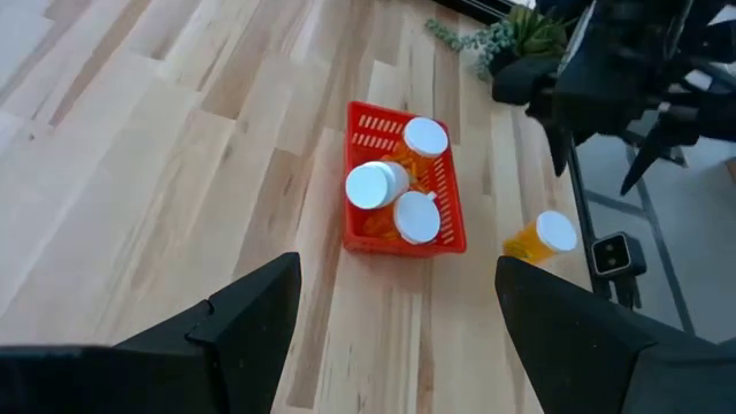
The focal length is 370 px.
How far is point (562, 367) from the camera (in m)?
0.08
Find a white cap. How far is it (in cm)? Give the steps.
Location: (556, 230)
Opposite edges: (539, 215), (573, 248)
Apparent size = √((573 - 539)² + (248 - 215)²) = 47 px
Actual size ≈ 4.6 cm
Depth = focal length · actual size / apparent size = 370 · 4.6 / 47 = 36.2 cm
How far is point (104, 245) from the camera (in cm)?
29.0
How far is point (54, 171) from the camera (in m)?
0.30
